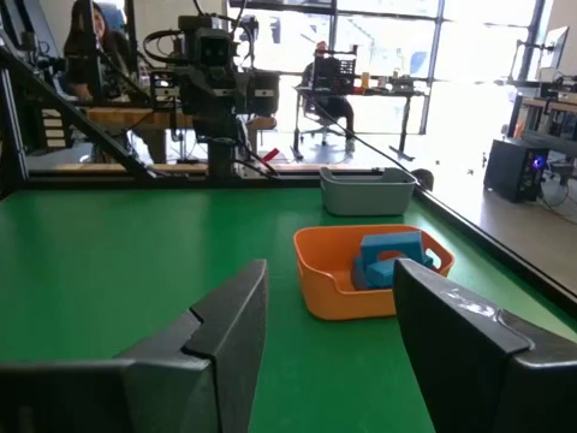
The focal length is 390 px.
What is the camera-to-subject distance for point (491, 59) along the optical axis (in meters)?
4.152

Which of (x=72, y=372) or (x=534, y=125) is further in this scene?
(x=534, y=125)

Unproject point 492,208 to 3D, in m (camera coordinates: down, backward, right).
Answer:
(-0.063, -3.101, 1.655)

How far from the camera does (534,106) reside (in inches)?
133.98

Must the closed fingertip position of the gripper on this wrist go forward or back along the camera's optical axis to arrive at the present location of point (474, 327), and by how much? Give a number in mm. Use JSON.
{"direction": "back", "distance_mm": 40}

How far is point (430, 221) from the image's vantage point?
2.033ft

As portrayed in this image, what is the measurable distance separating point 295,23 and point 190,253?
417.2cm

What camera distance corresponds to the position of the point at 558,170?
3.273m

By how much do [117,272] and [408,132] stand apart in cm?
451.6

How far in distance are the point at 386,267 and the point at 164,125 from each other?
1473 mm

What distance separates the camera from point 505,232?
2.675m

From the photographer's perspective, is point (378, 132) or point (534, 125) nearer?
point (534, 125)

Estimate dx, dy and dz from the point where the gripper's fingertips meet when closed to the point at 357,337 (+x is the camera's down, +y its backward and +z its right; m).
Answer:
(0.092, -0.245, 0.048)

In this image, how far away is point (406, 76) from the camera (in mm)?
4128

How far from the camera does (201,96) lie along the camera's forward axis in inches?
21.59

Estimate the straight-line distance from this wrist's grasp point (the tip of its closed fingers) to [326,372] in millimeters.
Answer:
232

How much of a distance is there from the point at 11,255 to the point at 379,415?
452 millimetres

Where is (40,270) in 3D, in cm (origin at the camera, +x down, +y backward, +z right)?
(6.0, -44.6, -27.8)

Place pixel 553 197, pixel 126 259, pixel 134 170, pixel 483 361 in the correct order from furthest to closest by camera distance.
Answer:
pixel 553 197 → pixel 134 170 → pixel 126 259 → pixel 483 361

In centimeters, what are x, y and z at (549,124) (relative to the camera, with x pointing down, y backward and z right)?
(-82.7, -339.7, 235.3)

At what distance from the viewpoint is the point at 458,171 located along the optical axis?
12.931 feet

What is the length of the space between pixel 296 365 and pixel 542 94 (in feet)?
13.336

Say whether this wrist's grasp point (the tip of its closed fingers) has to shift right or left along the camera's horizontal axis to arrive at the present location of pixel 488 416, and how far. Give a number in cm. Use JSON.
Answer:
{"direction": "right", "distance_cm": 2.0}

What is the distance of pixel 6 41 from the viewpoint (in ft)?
2.059

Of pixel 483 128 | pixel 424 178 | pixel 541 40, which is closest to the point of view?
pixel 424 178

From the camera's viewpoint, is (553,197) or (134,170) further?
(553,197)

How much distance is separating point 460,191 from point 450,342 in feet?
12.387
